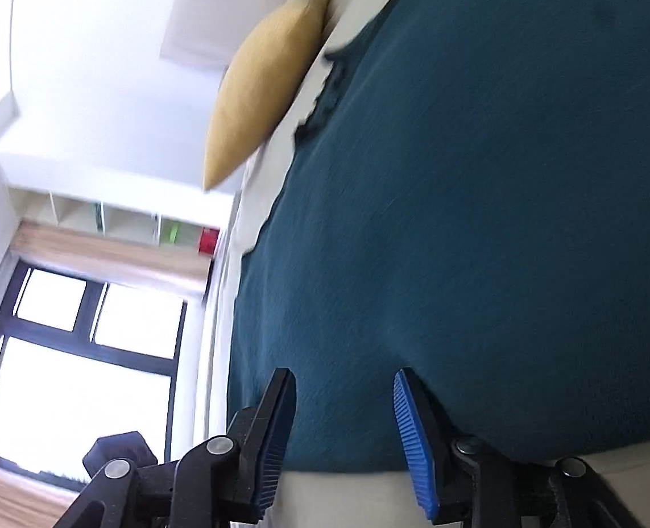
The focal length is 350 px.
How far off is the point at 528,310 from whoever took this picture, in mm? Approximately 81 millimetres.
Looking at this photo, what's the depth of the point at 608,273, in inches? Approximately 2.4 inches.
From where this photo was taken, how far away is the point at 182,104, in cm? Approximately 186.5 centimetres.
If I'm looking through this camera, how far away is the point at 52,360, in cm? Approximately 207.9 centimetres.
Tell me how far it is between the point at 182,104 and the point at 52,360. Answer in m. Approximately 2.127 metres.
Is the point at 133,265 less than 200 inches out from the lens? Yes.
